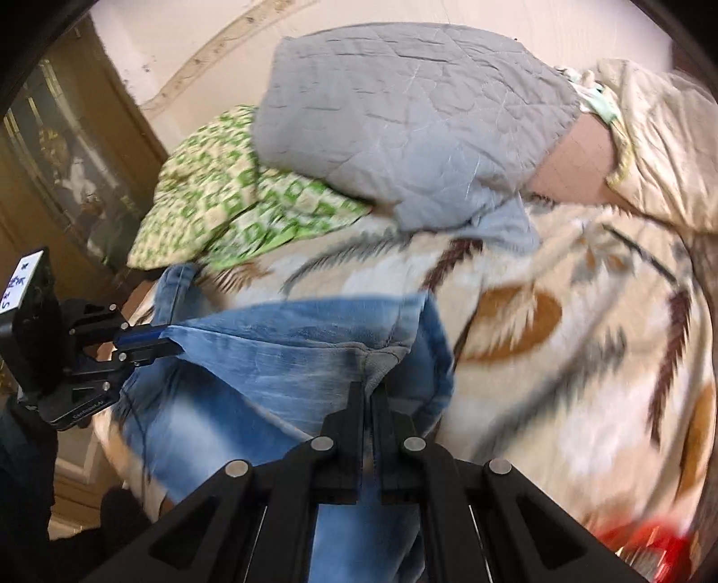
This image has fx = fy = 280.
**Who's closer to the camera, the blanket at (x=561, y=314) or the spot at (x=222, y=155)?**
It's the blanket at (x=561, y=314).

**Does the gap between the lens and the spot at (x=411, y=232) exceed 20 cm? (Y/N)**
Y

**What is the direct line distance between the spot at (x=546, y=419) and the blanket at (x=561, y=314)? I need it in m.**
0.130 m or so.

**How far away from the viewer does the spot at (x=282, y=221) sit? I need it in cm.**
That's 48.7 cm.

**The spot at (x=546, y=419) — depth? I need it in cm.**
I'd estimate 18.9 cm.

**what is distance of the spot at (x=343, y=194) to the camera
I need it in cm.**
The depth is 44.9 cm.

